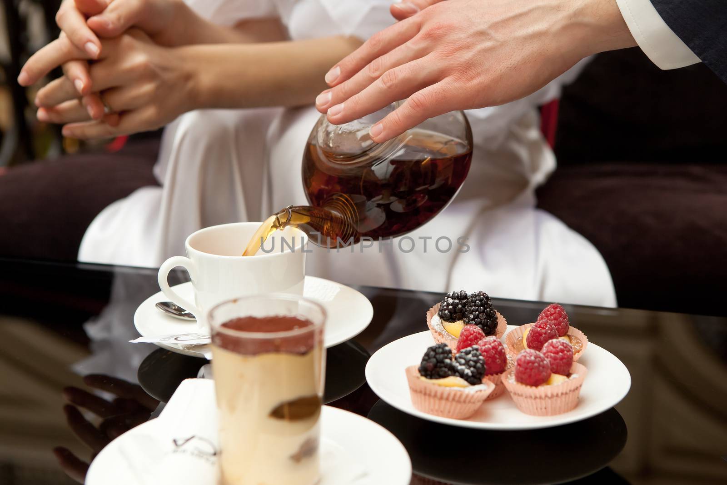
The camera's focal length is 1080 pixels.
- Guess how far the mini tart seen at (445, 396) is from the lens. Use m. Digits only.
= 0.649
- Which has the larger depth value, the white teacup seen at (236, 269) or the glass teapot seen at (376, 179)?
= glass teapot
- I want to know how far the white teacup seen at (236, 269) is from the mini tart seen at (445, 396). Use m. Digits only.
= 0.168
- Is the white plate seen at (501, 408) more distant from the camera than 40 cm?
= Yes.
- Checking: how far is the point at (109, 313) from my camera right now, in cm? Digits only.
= 87.4
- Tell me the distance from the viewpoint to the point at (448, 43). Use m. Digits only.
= 0.836
